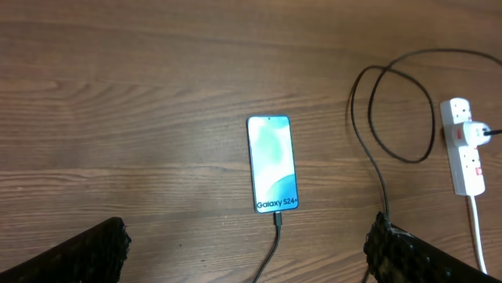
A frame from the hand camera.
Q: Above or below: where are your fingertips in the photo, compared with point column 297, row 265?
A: above
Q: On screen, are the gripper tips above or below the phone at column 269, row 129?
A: below
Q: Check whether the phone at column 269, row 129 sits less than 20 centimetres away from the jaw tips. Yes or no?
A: no
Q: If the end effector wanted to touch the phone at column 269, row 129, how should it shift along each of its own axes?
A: right by 3.0 centimetres / down by 9.7 centimetres / forward by 32.3 centimetres
